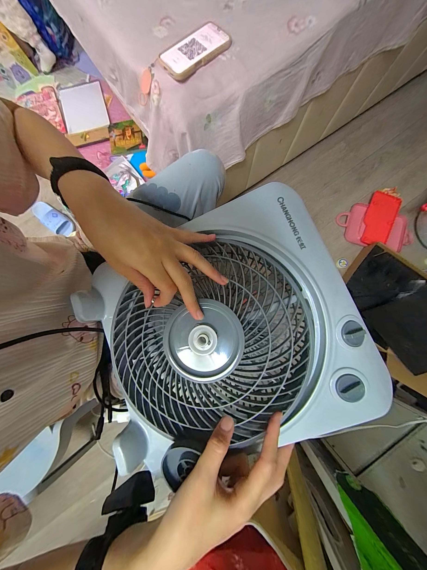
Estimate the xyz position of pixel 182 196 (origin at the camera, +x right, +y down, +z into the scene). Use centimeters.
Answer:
(-6.6, -18.5, 38.9)

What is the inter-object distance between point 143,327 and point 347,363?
0.827 feet

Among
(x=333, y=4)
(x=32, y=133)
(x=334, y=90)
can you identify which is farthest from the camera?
(x=334, y=90)

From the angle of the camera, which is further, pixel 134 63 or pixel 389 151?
pixel 389 151

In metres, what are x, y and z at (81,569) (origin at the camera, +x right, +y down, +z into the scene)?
(-0.130, 0.280, 0.182)

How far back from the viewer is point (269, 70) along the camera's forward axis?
434 mm

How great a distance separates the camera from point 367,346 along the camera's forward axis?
0.733 ft

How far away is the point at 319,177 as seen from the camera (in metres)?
0.891

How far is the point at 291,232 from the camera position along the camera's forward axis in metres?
0.240

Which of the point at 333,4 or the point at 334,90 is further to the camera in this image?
the point at 334,90

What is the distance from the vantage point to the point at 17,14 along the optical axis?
79.8 cm

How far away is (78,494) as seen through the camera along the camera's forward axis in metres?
0.733

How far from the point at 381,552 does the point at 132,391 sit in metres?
0.393

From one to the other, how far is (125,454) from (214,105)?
2.260ft

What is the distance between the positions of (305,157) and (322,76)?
1.319 feet

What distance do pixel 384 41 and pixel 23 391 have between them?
1136mm

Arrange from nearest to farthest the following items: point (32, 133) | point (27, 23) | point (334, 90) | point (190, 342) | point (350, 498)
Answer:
point (190, 342)
point (32, 133)
point (350, 498)
point (334, 90)
point (27, 23)

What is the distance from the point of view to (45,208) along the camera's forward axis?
861 millimetres

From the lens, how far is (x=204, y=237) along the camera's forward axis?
0.245m

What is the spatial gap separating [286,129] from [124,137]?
75.9 cm

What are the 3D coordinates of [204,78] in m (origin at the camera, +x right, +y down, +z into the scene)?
(-0.020, -0.462, 0.414)

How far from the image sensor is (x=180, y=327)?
228 mm

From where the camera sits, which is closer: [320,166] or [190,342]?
[190,342]
